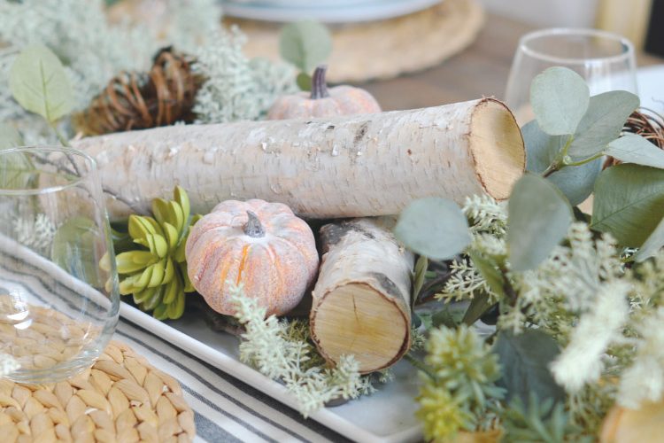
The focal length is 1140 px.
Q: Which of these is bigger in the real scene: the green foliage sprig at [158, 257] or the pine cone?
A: pine cone
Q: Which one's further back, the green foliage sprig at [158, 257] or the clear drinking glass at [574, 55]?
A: clear drinking glass
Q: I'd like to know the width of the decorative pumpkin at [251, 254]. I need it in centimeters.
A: 7.1
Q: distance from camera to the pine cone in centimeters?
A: 85.8
